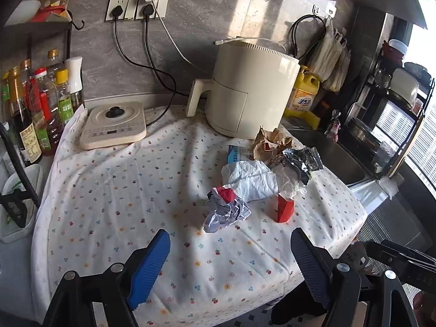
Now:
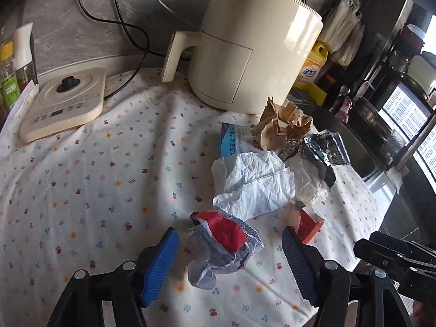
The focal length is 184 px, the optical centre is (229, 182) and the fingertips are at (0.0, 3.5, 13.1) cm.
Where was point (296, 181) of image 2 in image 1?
[278, 180]
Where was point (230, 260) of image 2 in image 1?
[228, 211]
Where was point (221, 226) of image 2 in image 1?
[223, 190]
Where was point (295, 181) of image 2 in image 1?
[277, 180]
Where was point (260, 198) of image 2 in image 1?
[251, 189]
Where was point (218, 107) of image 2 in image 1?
[227, 134]
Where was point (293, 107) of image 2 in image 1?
[277, 131]
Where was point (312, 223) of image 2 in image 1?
[285, 202]
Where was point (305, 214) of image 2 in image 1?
[281, 197]
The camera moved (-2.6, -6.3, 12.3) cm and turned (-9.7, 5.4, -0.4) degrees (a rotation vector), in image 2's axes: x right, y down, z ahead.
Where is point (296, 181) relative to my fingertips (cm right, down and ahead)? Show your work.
Match in image 1: (278, 180)
Lens distortion: small
Without the rotation = (278, 180) rotated by (9.7, -5.4, 0.4) degrees = (261, 149)
Shift in x = 261 - 296 = -35 px
Pixels from centre = 261 - 229 = 32 px
Depth = (focal length × move right - pixels from centre × move ahead) / shift = (184 × (-2.6) - 32 × 12.3) / (-35) = (-478.4 - 393.6) / (-35) = -872 / (-35) = 24.9 cm
Right of the camera ≈ 9.5 cm
Down from the camera ≈ -0.1 cm
Offset = (right, down, depth) - fingertips = (9.5, -0.1, 24.9) - (0.0, 3.5, 13.1) = (9.5, -3.6, 11.8) cm
Would closing now pinch that exact spot? no
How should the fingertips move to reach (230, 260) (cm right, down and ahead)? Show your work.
Match in image 1: (228, 211)
Lens distortion: small
Without the rotation = (228, 211) rotated by (9.7, -5.4, 0.4) degrees = (211, 180)
Shift in y = 180 - 260 = -80 px
Pixels from centre = 180 - 182 = -2 px
Depth = (focal length × move down - pixels from centre × move ahead) / shift = (184 × (-6.3) - (-2) × 12.3) / (-80) = (-1159.2 - (-24.6)) / (-80) = -1134.6 / (-80) = 14.2 cm
Right of the camera ≈ 0.1 cm
Down from the camera ≈ 6.4 cm
Offset = (right, down, depth) - fingertips = (0.1, 6.4, 14.2) - (0.0, 3.5, 13.1) = (0.1, 2.9, 1.1) cm
Would closing now pinch that exact spot? no
